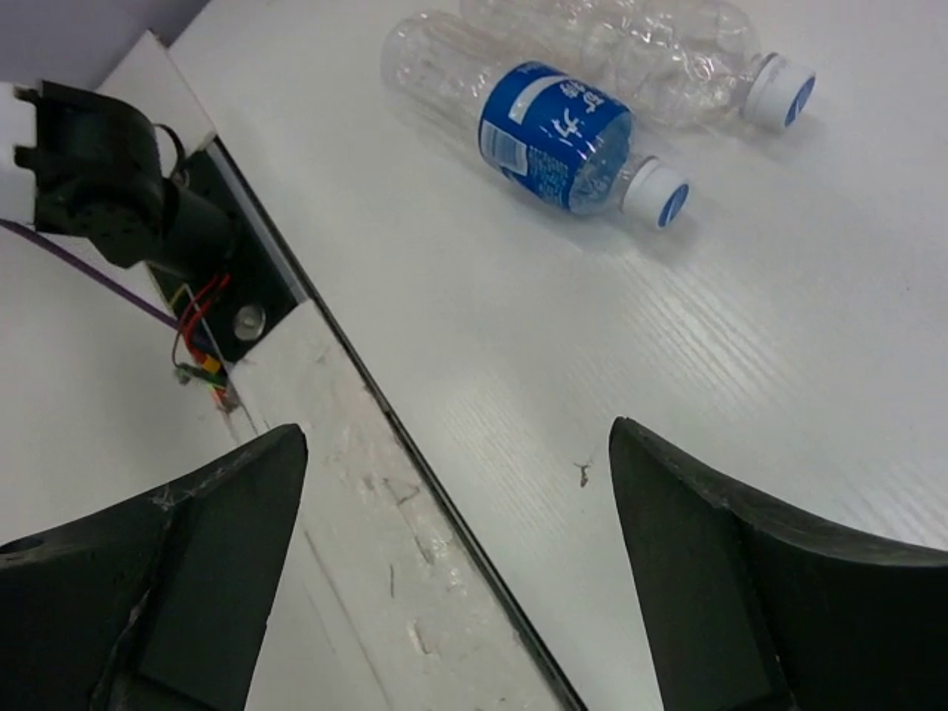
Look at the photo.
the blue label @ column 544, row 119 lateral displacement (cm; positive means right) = 4.1
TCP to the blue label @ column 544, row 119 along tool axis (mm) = 204
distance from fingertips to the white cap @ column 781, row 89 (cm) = 24.8
